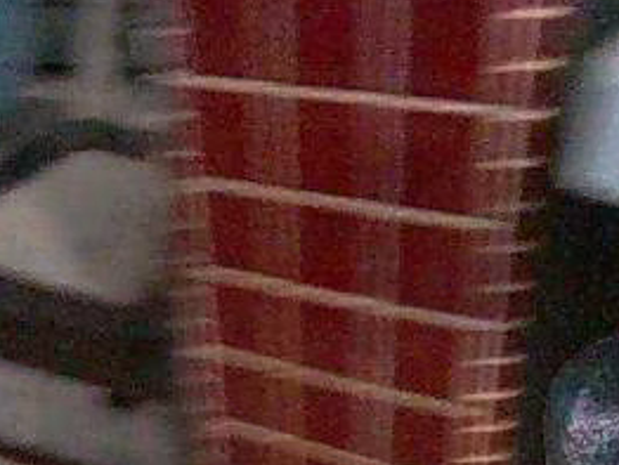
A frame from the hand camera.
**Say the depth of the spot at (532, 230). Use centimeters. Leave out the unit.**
35.3

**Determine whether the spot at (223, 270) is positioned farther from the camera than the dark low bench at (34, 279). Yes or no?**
No.

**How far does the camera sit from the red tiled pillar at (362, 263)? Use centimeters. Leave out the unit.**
37.7

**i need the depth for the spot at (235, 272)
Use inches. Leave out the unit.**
16.0

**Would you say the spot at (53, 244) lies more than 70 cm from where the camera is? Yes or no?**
Yes.

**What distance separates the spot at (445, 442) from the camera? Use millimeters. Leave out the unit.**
406

